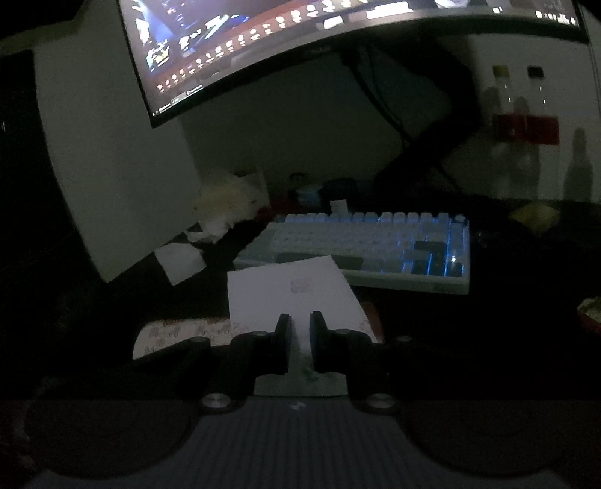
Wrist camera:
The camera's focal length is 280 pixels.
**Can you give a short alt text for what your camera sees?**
A robot gripper faces a sheet of paper on a dim, cluttered computer desk with a glowing keyboard and a screen above.

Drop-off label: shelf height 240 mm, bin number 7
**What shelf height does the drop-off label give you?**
The label gives a shelf height of 240 mm.

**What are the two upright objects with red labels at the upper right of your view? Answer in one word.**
Bottles

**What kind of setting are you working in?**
You are at a dark desk in a dimly lit room.

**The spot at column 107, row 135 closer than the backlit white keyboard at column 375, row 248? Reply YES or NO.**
NO

